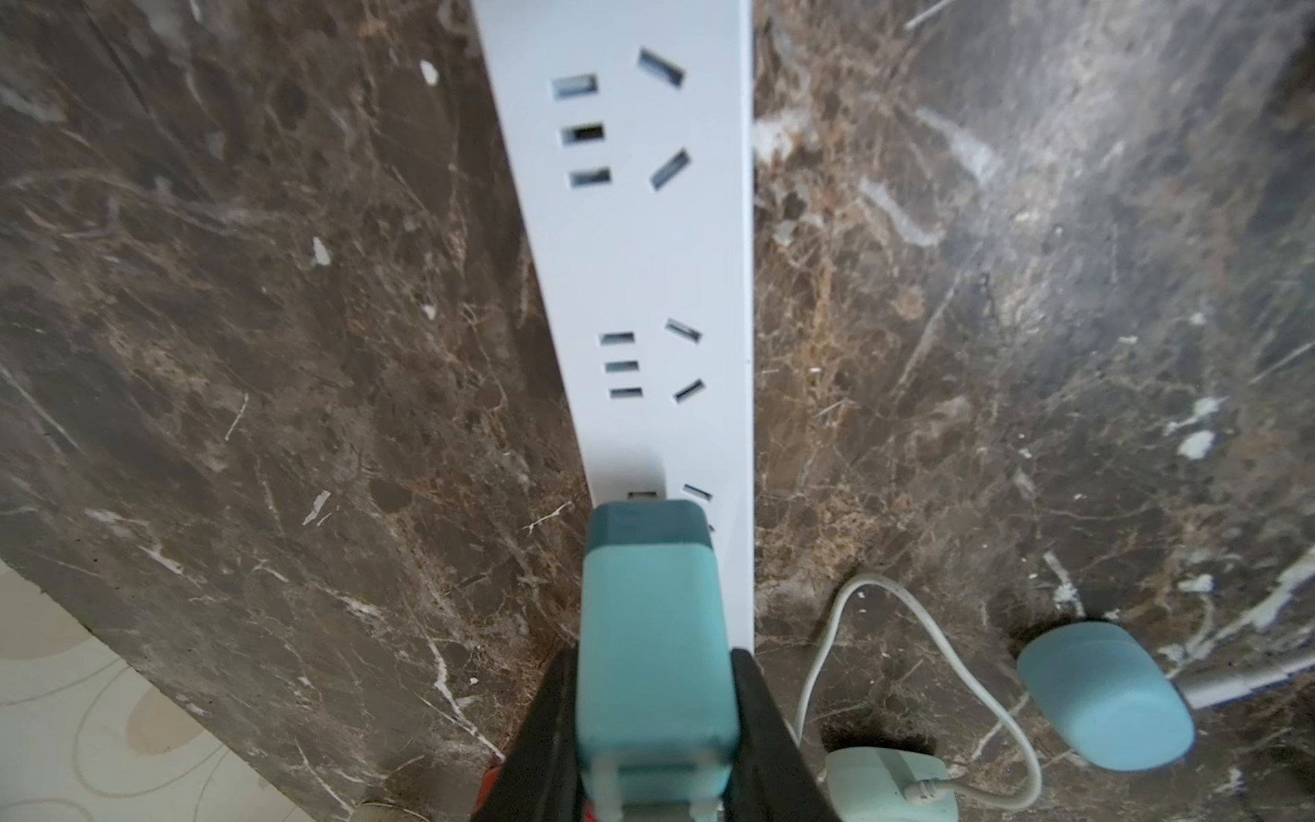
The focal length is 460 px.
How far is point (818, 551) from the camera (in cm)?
16.8
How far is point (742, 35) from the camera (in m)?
0.07
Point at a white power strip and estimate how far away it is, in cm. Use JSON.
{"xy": [623, 83], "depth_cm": 7.4}
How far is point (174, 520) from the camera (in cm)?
19.6
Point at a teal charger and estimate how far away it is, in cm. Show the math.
Location: (655, 683)
Edges: (578, 663), (729, 658)
Apparent span = √((729 − 578)² + (663 − 658)²) = 151 px
True span ≈ 2.5 cm
Distance = focal length × true span ÷ apparent span = 460 × 2.5 ÷ 151 = 7.6 cm
